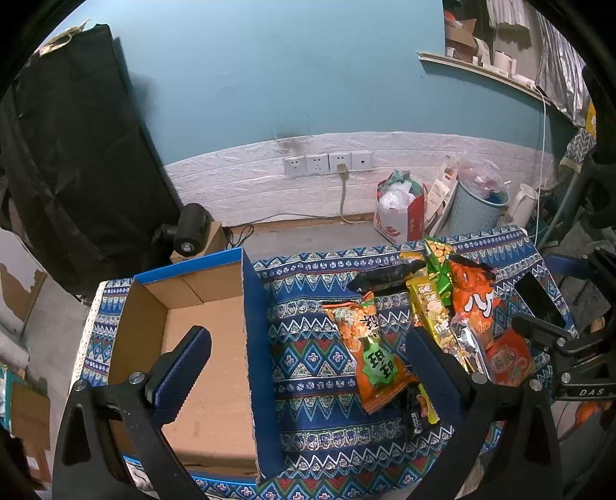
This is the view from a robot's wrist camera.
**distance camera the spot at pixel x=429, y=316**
It's 29.0 centimeters away.

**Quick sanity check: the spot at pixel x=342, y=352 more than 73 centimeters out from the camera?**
nope

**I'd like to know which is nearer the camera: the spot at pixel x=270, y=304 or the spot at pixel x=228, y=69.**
I'd say the spot at pixel x=270, y=304.

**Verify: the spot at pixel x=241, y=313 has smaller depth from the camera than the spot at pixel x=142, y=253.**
yep

